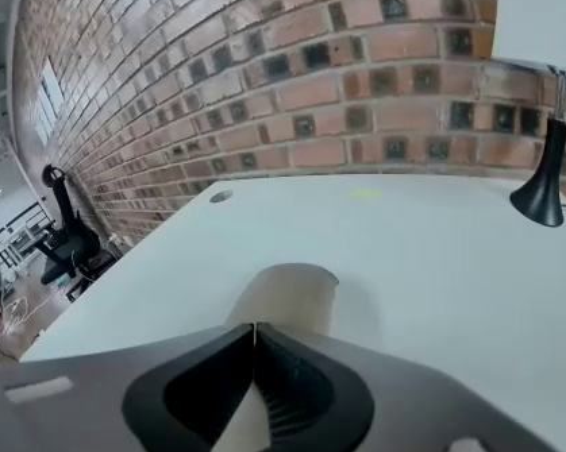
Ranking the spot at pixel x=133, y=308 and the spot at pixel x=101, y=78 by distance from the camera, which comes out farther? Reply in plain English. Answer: That's the spot at pixel x=101, y=78.
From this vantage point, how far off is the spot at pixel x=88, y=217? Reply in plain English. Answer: Estimated at 148.5 centimetres.
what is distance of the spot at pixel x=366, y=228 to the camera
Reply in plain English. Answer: Maybe 27.1 centimetres.
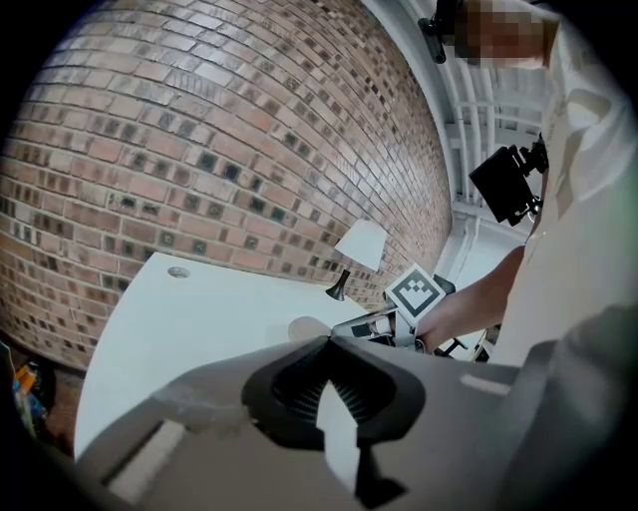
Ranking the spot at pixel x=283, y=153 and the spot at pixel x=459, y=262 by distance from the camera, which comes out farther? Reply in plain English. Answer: That's the spot at pixel x=459, y=262.
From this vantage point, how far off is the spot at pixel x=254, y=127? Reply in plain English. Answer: Estimated at 34.1 centimetres.
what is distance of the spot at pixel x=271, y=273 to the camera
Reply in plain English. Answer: Maybe 57.0 centimetres.
